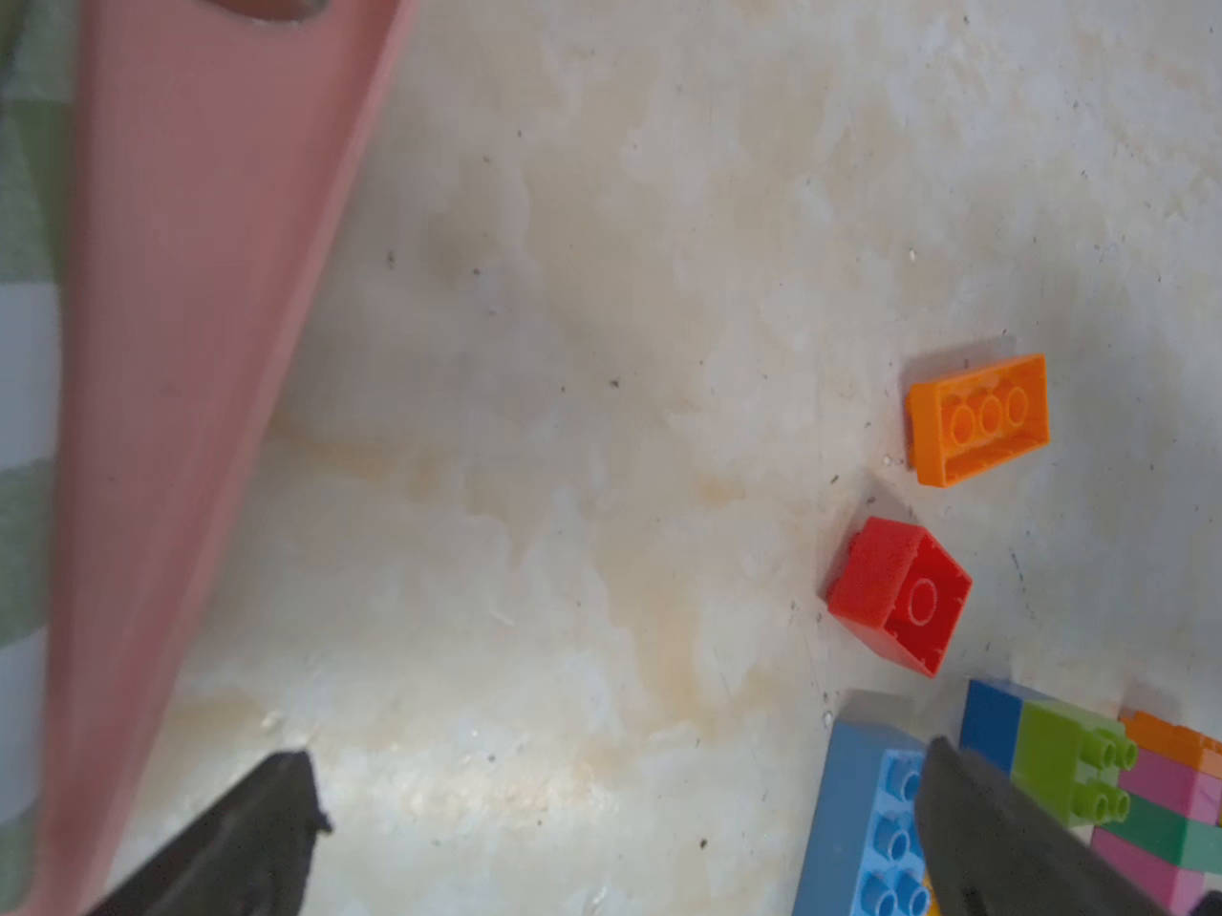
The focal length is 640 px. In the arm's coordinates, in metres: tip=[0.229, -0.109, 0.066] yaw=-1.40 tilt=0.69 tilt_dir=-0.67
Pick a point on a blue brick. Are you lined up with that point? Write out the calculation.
Blue brick: pixel (864, 897)
Spot straight below the gripper: (473, 647)
Error right in the picture ≈ 0.108 m
Error up in the picture ≈ -0.084 m
Picture right, in the arm's axes = (cos(yaw), sin(yaw)) = (cos(-1.40), sin(-1.40)) = (0.170, -0.985)
Picture up, in the arm's axes = (-sin(yaw), cos(yaw)) = (0.985, 0.170)
Move = error right * picture right + error up * picture up = 0.108 * (0.170, -0.985) + (-0.084) * (0.985, 0.170) = (-0.064, -0.121) m
Target = tip + move = (0.229, -0.109) + (-0.064, -0.121) = (0.165, -0.230) m
Distance to move = sqrt((-0.064)^2 + (-0.121)^2) = 0.137 m
Lined up (within 0.02 m)? 0.137 >= 0.02, so no
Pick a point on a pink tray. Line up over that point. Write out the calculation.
Pink tray: pixel (227, 114)
Spot straight below the gripper: (473, 647)
Error right in the picture ≈ -0.045 m
Error up in the picture ≈ 0.098 m
Picture right, in the arm's axes = (cos(yaw), sin(yaw)) = (cos(-1.40), sin(-1.40)) = (0.170, -0.985)
Picture up, in the arm's axes = (-sin(yaw), cos(yaw)) = (0.985, 0.170)
Move = error right * picture right + error up * picture up = -0.045 * (0.170, -0.985) + 0.098 * (0.985, 0.170) = (0.089, 0.061) m
Target = tip + move = (0.229, -0.109) + (0.089, 0.061) = (0.318, -0.048) m
Distance to move = sqrt(0.089^2 + 0.061^2) = 0.108 m
Already lined up (within 0.02 m)? 0.108 >= 0.02, so no
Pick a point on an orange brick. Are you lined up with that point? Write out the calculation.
Orange brick: pixel (978, 412)
Spot straight below the gripper: (473, 647)
Error right in the picture ≈ 0.168 m
Error up in the picture ≈ 0.045 m
Picture right, in the arm's axes = (cos(yaw), sin(yaw)) = (cos(-1.40), sin(-1.40)) = (0.170, -0.985)
Picture up, in the arm's axes = (-sin(yaw), cos(yaw)) = (0.985, 0.170)
Move = error right * picture right + error up * picture up = 0.168 * (0.170, -0.985) + 0.045 * (0.985, 0.170) = (0.073, -0.158) m
Target = tip + move = (0.229, -0.109) + (0.073, -0.158) = (0.302, -0.267) m
Distance to move = sqrt(0.073^2 + (-0.158)^2) = 0.174 m
Lined up (within 0.02 m)? 0.174 >= 0.02, so no
